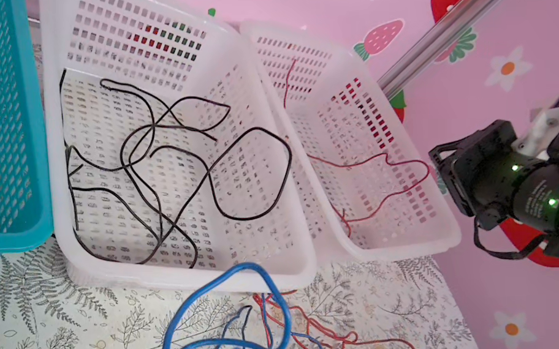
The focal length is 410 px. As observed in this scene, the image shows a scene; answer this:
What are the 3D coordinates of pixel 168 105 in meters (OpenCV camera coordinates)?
(-0.152, -0.088, 0.568)

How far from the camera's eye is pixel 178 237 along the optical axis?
0.458 metres

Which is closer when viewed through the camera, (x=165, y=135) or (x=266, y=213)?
(x=266, y=213)

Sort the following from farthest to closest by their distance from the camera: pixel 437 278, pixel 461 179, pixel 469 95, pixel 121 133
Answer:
pixel 469 95 > pixel 437 278 > pixel 461 179 > pixel 121 133

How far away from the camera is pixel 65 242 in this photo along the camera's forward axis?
0.260m

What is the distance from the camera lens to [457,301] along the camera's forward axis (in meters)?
0.844

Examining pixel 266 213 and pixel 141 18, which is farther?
pixel 141 18

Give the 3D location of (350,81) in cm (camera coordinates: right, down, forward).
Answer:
(10.1, -13.2, 78.2)

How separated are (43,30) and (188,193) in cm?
22.9

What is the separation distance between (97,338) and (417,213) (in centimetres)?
50.6

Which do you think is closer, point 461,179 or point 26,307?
point 26,307

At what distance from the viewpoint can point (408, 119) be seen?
3.178 ft

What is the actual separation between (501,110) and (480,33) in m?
0.134

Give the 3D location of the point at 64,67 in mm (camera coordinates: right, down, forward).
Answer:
(-259, -125, 483)

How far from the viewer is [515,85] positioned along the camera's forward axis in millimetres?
847

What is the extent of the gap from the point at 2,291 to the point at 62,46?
0.289m

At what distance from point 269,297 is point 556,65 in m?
0.574

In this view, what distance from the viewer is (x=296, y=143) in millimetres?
526

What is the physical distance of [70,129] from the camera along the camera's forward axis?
44.1 cm

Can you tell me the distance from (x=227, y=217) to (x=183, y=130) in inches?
5.46

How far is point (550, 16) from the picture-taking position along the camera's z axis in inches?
32.71

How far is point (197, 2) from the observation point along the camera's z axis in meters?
0.651

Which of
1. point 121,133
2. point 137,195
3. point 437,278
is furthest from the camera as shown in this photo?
point 437,278
